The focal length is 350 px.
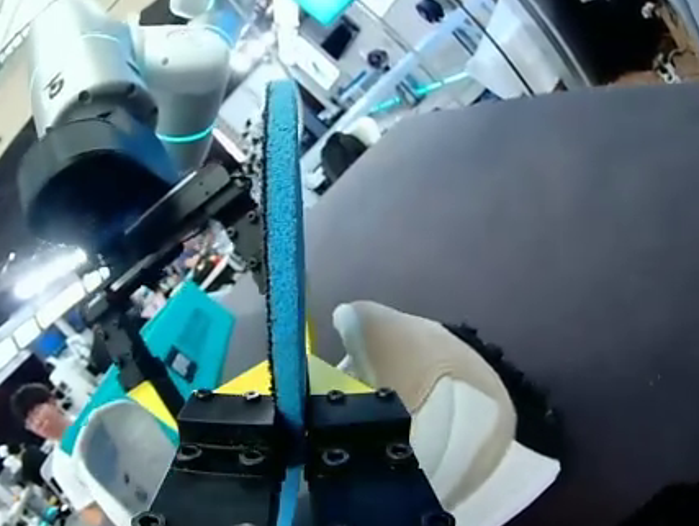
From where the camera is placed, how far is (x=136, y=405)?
139 mm

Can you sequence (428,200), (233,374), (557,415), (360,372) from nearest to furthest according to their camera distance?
(360,372), (557,415), (428,200), (233,374)

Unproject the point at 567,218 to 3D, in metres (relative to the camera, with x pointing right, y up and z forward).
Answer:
(0.167, 0.028, 0.225)

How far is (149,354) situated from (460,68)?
410.3 centimetres

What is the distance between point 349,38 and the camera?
4.272 metres

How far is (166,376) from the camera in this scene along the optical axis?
0.180 metres

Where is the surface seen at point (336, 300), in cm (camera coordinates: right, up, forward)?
(-1.6, -4.8, 44.2)

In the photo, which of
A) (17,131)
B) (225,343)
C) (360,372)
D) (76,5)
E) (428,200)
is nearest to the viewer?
(360,372)

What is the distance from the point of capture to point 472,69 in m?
1.851

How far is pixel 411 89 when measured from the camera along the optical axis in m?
4.299

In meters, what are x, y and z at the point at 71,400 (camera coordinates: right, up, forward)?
(-4.219, -2.378, 3.853)

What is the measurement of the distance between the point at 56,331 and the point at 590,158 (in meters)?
6.536

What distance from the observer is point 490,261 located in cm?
27.0

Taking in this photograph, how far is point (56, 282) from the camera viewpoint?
4351 millimetres

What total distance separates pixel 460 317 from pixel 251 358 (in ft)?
1.174

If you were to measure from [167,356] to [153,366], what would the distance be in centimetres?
34.5

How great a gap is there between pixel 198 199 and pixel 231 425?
13.1 cm

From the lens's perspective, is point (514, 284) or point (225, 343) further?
point (225, 343)

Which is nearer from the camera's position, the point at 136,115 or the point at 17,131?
the point at 136,115

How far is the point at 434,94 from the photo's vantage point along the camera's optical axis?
4.006 meters

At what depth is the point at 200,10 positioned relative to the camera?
1.506ft

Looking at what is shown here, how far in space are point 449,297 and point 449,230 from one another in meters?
0.098

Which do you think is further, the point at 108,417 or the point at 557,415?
the point at 557,415
